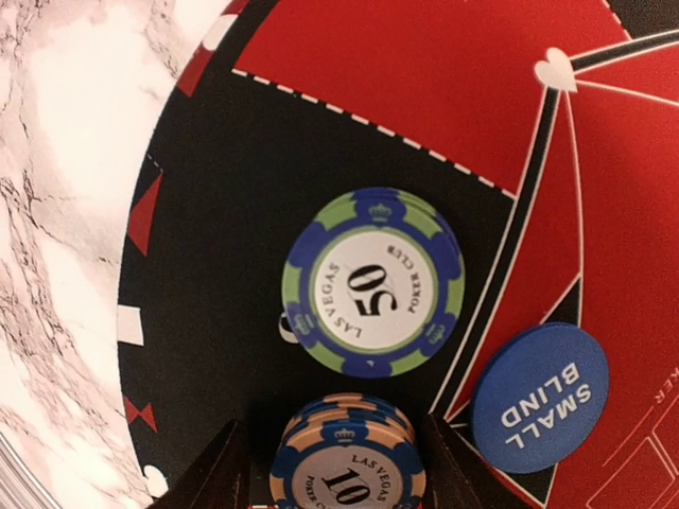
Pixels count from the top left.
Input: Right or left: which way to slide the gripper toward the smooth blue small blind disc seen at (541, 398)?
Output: right
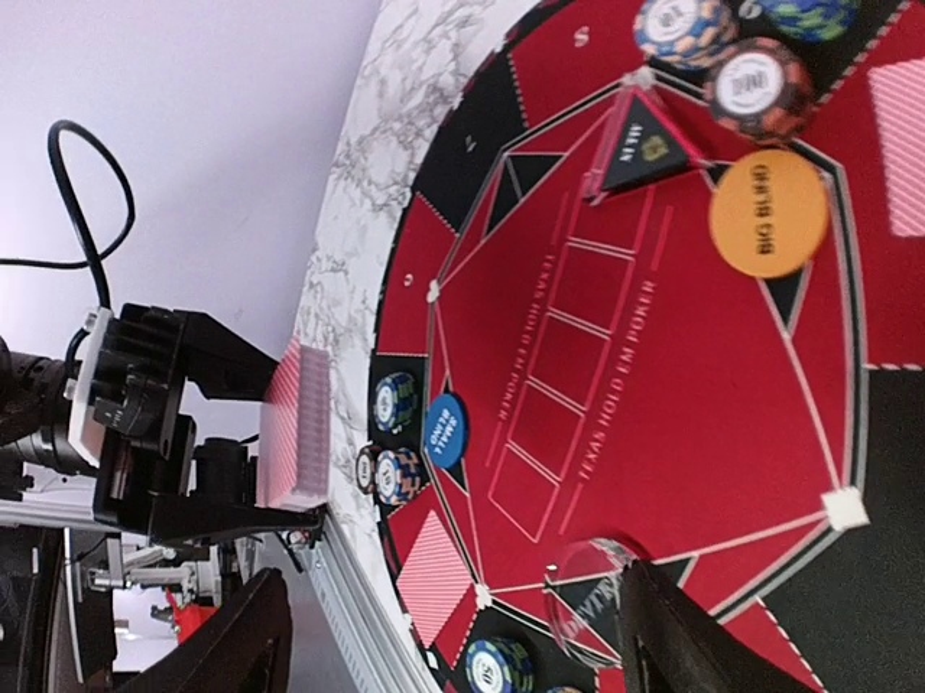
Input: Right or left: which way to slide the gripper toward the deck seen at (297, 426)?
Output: left
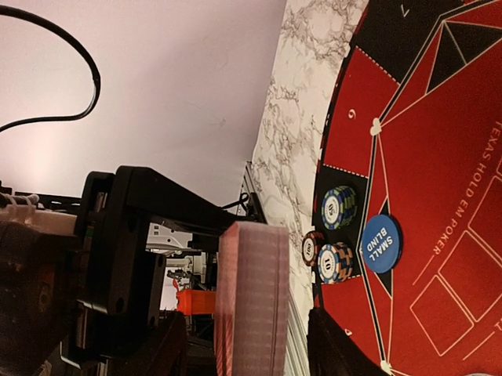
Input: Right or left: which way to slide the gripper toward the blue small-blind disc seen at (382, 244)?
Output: right
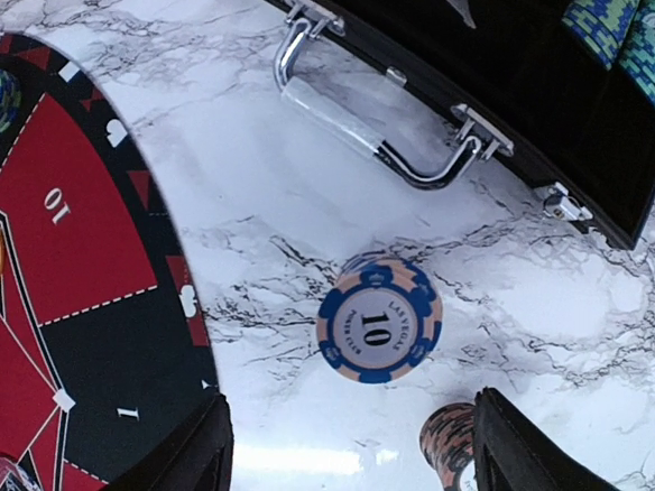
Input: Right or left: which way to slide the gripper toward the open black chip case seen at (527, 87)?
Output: right
